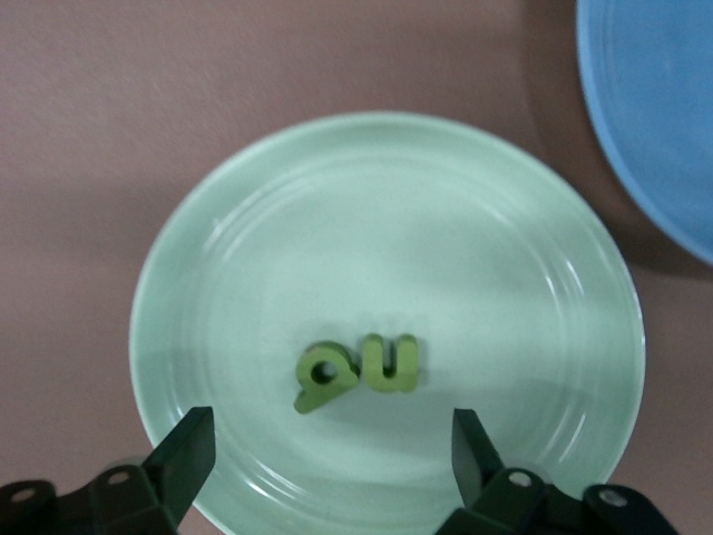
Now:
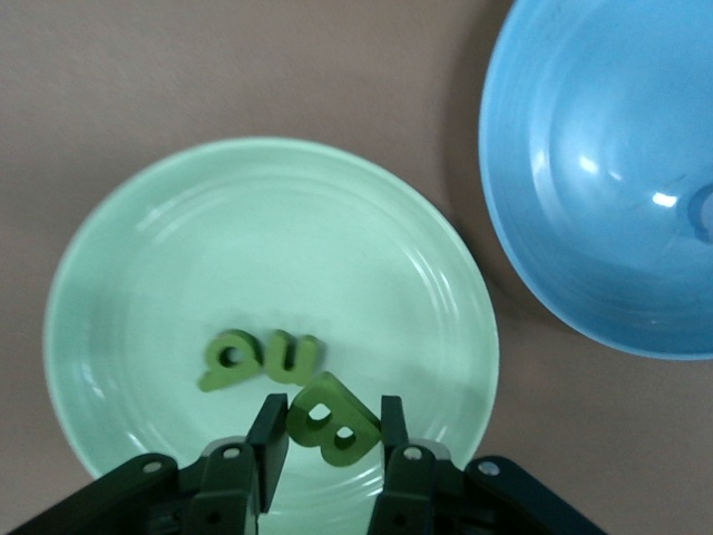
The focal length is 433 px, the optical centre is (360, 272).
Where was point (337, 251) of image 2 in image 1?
[421, 234]
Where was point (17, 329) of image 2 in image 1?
[106, 374]
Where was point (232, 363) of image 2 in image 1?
[326, 379]
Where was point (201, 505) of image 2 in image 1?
on the gripper
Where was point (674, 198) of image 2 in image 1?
out of view
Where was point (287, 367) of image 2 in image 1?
[388, 373]
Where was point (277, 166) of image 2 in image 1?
[340, 150]
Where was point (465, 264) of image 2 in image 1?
[584, 221]
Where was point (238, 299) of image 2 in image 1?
[321, 307]
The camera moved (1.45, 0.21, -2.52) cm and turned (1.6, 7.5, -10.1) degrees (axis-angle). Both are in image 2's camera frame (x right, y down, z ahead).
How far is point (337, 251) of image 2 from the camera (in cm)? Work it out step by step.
Same point in image 1: (421, 234)
Lens distortion: small
Corrected for the turn = (421, 234) rotated by (-1.6, -7.5, 10.1) degrees = (369, 253)
Parallax in x = 369 - 337 = 32 px
Pixels from centre = 369 - 360 = 9 px
Depth = (focal length × move right - pixels from centre × move ahead) / parallax = (433 × 1.45 - 9 × (-2.52)) / 32 = (627.85 - (-22.68)) / 32 = 650.53 / 32 = 20.3 cm
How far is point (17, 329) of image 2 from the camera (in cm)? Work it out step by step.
Same point in image 1: (106, 374)
Lens distortion: small
Corrected for the turn = (106, 374) rotated by (-1.6, -7.5, 10.1) degrees = (4, 341)
Parallax in x = 4 - 17 = -13 px
Pixels from centre = 4 - 360 = -356 px
Depth = (focal length × move right - pixels from centre × move ahead) / parallax = (433 × 1.45 - (-356) × (-2.52)) / (-13) = (627.85 - 897.12) / (-13) = -269.27 / (-13) = 20.7 cm
